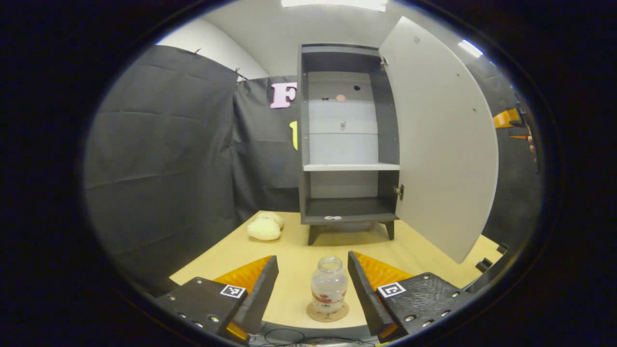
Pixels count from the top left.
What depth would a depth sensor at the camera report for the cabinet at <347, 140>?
79 centimetres

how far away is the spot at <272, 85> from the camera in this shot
127 centimetres

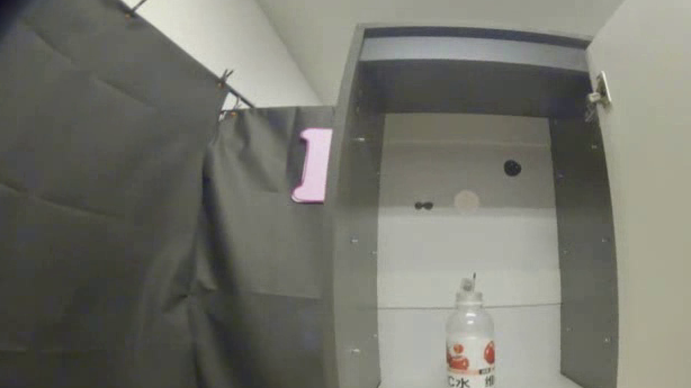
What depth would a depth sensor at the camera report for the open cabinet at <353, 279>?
51 centimetres

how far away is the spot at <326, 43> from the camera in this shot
278 centimetres

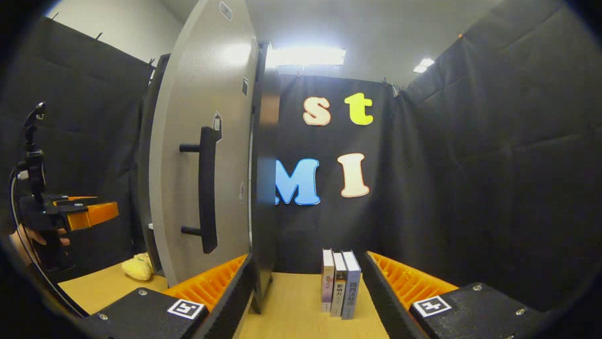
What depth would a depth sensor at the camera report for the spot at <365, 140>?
129 centimetres

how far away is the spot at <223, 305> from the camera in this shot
8 centimetres

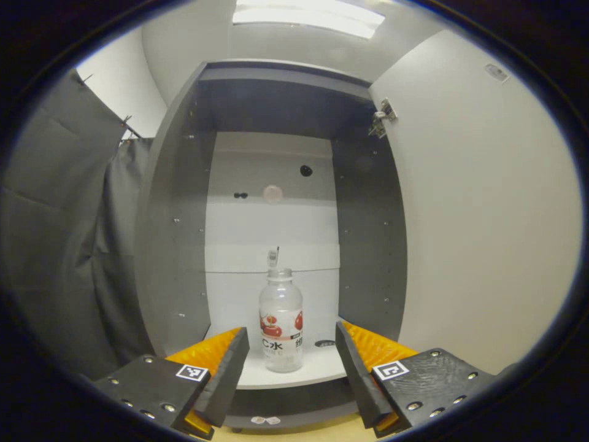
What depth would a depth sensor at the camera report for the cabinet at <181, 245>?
29 centimetres

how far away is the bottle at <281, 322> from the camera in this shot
24 centimetres

